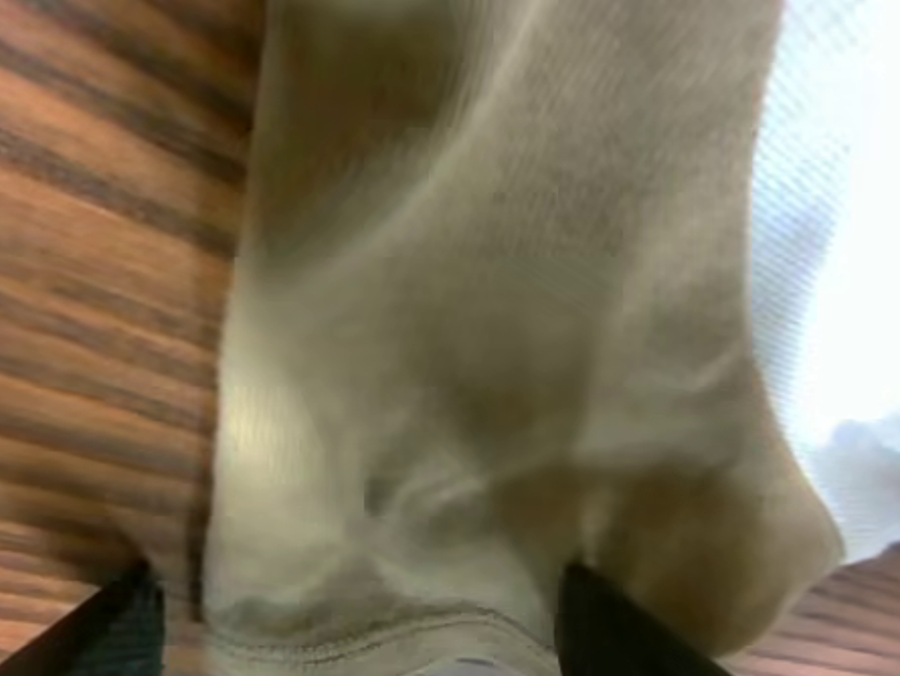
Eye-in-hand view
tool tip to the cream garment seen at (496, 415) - 1.3 inches
